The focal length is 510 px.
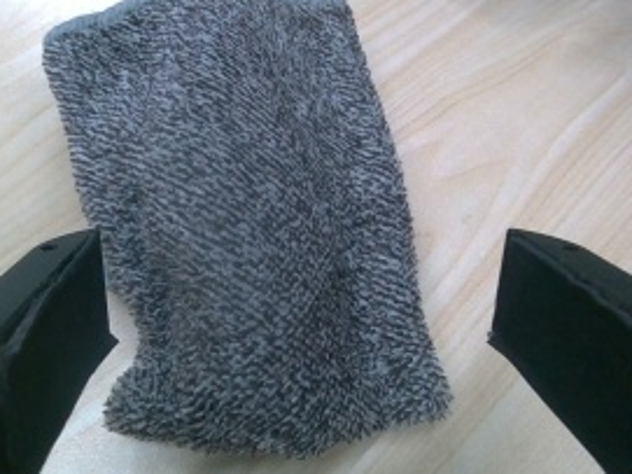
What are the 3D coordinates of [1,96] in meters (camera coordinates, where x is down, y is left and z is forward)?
(-0.054, 0.120, 0.178)

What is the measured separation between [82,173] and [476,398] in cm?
13.1

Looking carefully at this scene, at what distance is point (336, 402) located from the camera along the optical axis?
124mm

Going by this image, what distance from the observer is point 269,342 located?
0.380 ft

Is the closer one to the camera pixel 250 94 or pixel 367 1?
pixel 250 94

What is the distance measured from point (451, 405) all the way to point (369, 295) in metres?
0.04

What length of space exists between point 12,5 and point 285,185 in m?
0.16

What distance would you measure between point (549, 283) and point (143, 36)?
5.21 inches

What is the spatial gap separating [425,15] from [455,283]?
0.12m

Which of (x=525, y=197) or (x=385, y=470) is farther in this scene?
(x=525, y=197)

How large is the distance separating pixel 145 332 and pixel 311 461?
0.06 meters

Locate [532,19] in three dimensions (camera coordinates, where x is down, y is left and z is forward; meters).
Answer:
(-0.091, -0.089, 0.221)

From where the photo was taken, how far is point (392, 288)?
0.14m

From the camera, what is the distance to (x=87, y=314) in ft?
0.28

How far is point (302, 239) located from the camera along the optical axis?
128 millimetres

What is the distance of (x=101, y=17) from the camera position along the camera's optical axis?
0.494ft

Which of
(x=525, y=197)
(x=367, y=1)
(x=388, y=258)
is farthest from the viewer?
(x=367, y=1)

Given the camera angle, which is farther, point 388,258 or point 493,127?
point 493,127

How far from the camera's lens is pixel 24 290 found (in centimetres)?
6.9

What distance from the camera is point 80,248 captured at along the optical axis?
0.08 m

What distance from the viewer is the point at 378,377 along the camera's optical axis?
0.457 ft

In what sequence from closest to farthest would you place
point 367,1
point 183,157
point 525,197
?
point 183,157, point 525,197, point 367,1

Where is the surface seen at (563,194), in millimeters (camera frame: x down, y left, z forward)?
(-15, -85, 188)
